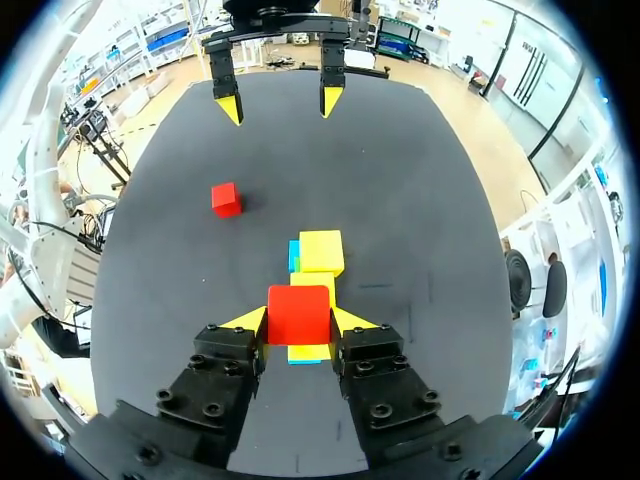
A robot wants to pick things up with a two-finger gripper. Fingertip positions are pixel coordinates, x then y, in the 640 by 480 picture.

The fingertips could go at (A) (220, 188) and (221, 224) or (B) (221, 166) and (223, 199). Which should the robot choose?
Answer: A

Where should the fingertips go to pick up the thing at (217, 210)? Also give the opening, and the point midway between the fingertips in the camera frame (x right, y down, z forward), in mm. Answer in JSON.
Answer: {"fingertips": [[210, 208], [248, 198]], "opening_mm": 53, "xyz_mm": [-100, -38, 256]}

